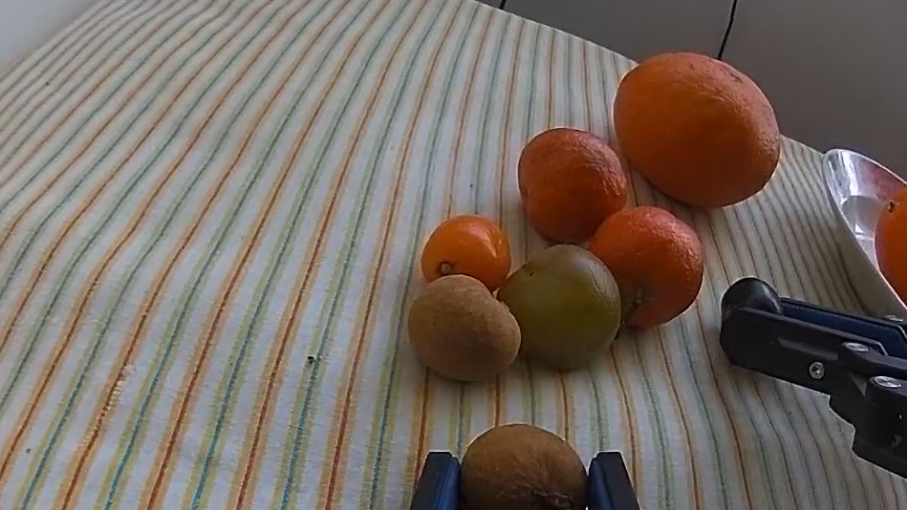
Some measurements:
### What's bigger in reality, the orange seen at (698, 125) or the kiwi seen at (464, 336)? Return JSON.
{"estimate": "orange"}

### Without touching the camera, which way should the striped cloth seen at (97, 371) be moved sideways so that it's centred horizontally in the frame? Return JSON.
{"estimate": "right"}

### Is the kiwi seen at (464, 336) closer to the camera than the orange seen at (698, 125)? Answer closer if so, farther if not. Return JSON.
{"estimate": "closer"}

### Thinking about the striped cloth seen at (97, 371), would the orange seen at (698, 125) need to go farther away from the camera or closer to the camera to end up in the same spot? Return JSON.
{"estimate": "closer"}

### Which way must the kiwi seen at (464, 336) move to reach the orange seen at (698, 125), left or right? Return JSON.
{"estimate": "right"}

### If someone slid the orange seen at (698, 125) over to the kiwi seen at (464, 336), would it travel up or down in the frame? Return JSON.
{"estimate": "down"}

